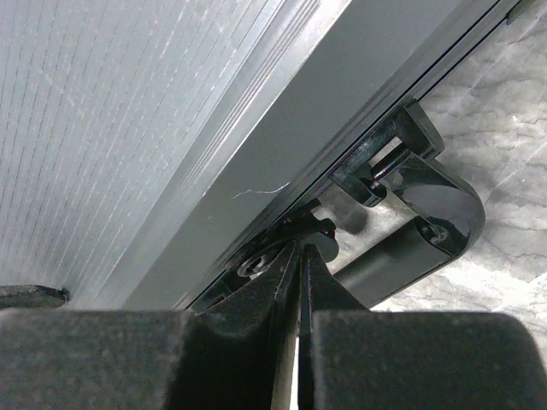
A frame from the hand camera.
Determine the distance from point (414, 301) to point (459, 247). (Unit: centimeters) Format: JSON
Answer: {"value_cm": 4.9}
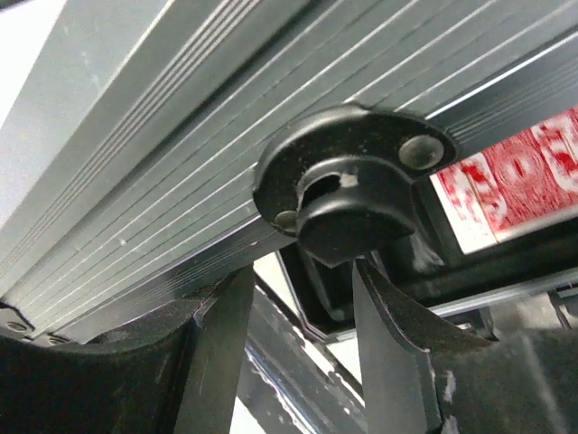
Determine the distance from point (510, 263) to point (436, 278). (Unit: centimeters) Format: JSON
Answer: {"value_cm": 4.2}
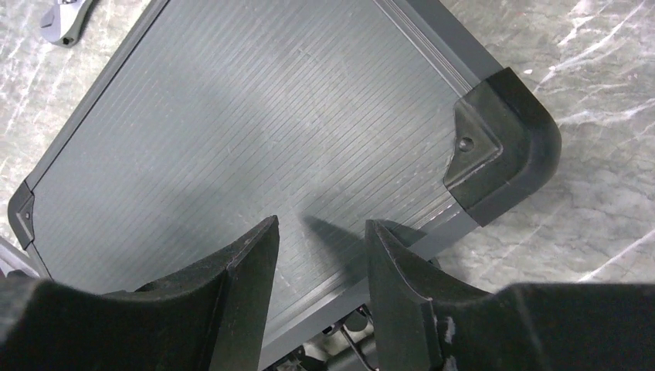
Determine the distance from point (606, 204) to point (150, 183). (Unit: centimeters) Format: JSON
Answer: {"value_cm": 28.1}
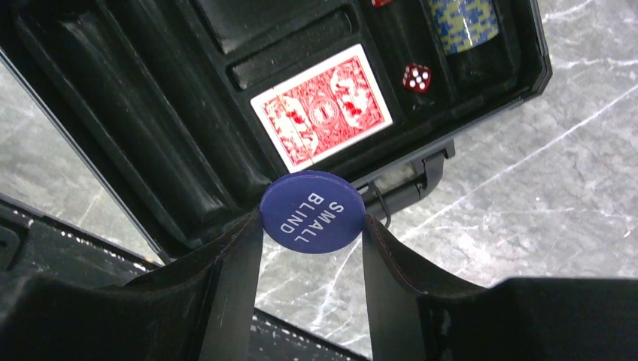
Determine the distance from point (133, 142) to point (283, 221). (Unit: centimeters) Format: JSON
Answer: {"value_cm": 16.6}
